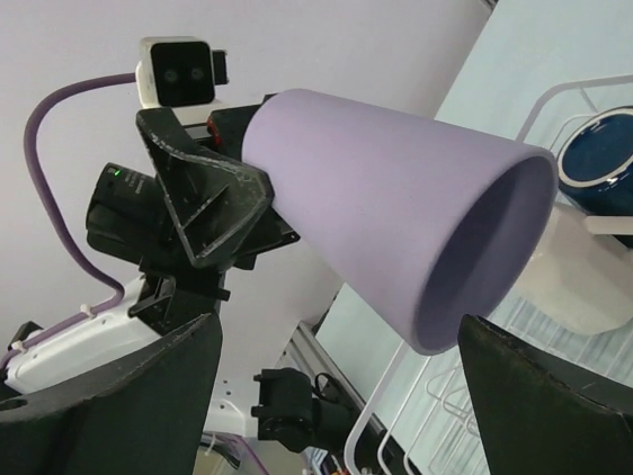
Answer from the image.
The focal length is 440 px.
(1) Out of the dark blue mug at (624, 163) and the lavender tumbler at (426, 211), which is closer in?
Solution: lavender tumbler
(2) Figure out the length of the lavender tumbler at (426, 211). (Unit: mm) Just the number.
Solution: 118
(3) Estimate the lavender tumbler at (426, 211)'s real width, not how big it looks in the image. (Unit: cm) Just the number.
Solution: 7.0
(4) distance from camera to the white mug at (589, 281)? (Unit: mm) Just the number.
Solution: 322
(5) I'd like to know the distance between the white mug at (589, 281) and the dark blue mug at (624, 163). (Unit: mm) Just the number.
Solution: 87
